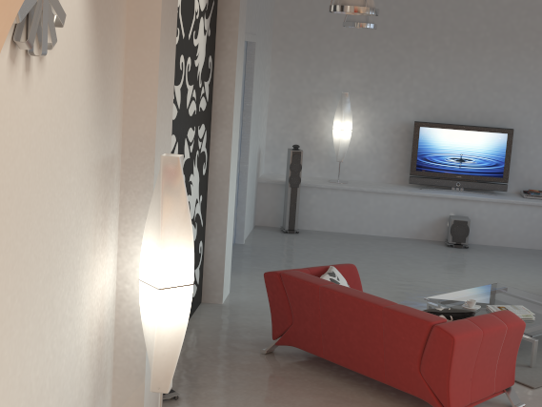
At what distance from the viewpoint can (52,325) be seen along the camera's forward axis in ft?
13.5

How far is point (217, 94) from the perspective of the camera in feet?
25.2

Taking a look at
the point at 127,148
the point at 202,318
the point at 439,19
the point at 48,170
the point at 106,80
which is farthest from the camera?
the point at 439,19

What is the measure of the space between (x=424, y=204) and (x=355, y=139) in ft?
4.54

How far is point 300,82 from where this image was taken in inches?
466

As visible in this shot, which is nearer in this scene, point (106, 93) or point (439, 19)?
point (106, 93)

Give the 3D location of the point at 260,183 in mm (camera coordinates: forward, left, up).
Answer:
(11551, 140, 274)

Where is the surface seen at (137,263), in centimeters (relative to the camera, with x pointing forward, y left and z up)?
(509, 79, -36)

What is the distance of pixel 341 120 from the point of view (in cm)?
1147

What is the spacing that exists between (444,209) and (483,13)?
2738 millimetres

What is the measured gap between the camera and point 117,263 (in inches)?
201

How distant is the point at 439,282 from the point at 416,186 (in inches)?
110

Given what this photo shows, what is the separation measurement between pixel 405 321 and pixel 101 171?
225 centimetres

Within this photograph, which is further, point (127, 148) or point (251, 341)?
point (251, 341)

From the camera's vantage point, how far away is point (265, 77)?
1136 cm

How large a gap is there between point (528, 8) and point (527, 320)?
18.9ft

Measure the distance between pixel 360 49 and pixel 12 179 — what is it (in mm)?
8726

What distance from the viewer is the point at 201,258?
7.84m

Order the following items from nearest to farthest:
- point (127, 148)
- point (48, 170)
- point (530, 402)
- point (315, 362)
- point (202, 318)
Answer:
point (48, 170)
point (127, 148)
point (530, 402)
point (315, 362)
point (202, 318)

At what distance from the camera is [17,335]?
370 cm

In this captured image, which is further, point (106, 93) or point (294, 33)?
point (294, 33)

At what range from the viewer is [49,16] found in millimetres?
3565

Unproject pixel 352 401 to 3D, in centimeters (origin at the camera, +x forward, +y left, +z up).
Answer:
(595, -58, -139)
